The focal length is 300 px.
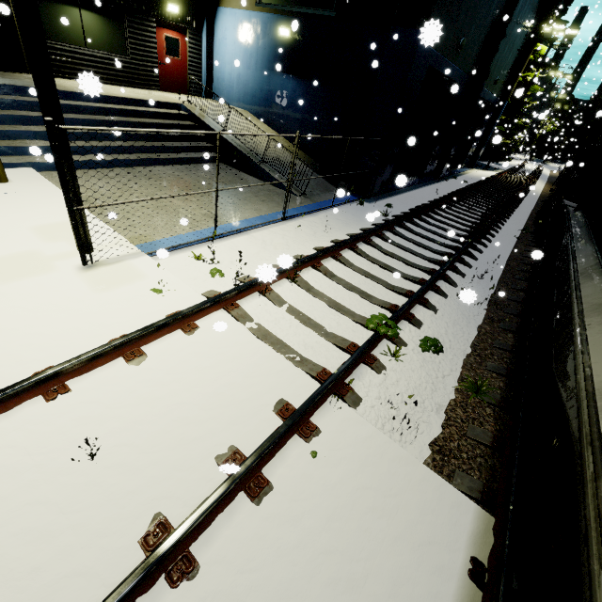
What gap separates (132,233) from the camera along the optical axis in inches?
240

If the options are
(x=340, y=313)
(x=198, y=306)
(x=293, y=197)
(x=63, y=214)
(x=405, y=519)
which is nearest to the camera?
(x=405, y=519)

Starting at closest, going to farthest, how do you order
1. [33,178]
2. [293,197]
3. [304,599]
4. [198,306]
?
[304,599] → [198,306] → [33,178] → [293,197]

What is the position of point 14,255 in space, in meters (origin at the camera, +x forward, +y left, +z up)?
(4.64, 4.41, 0.70)

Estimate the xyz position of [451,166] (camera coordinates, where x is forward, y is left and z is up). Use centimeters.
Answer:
(2331, -1162, 1038)

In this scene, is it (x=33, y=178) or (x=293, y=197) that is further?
(x=293, y=197)

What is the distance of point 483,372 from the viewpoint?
4.77 metres

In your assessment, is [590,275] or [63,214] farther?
[63,214]

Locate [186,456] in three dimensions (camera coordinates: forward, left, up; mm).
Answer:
(2811, 1067, -1454)

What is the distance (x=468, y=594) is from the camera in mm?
2408

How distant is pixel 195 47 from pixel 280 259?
634 inches

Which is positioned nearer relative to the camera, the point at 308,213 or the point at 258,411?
the point at 258,411

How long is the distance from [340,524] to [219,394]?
1.73 meters

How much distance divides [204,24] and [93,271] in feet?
48.7

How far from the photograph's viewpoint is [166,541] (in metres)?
2.16

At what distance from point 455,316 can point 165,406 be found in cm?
532

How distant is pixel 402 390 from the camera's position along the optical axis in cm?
408

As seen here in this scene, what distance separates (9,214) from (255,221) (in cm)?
478

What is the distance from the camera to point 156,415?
120 inches

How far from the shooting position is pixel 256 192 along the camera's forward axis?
9.70m

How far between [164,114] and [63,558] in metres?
13.0

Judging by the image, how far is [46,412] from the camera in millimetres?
2879

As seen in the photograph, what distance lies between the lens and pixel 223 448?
9.64 feet
